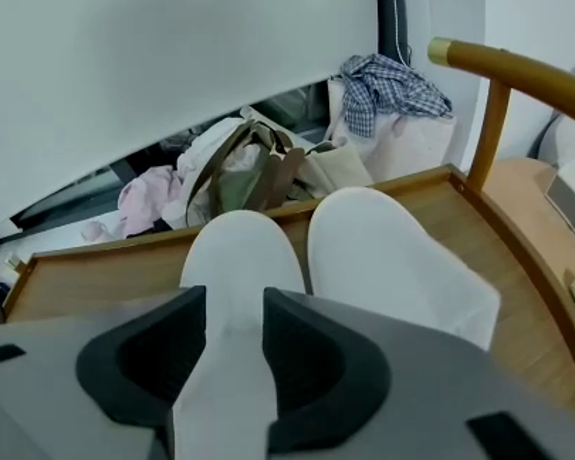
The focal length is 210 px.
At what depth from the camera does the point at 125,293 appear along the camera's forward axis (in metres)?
0.189

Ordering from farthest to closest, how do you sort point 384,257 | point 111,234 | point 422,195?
point 111,234, point 422,195, point 384,257

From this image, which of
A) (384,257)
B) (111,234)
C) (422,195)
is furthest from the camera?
(111,234)

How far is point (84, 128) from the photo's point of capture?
1.239 feet

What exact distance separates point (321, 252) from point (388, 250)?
0.055 metres

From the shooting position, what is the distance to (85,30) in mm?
206

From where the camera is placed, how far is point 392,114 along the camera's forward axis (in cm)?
39.3

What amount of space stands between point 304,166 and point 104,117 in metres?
0.542

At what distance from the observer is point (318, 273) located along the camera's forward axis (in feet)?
0.575

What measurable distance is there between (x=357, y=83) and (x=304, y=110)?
1.238 feet

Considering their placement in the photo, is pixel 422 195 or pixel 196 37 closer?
pixel 422 195

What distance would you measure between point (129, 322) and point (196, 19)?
21.82 inches

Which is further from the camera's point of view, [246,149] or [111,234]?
[111,234]

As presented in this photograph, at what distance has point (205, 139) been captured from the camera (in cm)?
46.3

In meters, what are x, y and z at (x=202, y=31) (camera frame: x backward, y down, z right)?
(-0.322, -0.436, -0.169)

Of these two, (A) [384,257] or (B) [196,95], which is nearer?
(A) [384,257]

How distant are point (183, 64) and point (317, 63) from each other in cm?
34.6

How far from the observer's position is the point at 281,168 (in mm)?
349

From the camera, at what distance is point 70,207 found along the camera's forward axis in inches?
28.34

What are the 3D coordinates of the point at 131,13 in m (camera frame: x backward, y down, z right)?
(-0.228, -0.455, -0.310)

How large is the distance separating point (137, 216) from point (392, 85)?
0.744 meters

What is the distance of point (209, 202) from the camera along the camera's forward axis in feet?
1.518

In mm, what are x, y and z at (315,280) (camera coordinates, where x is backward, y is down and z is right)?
(-173, 39, 23)
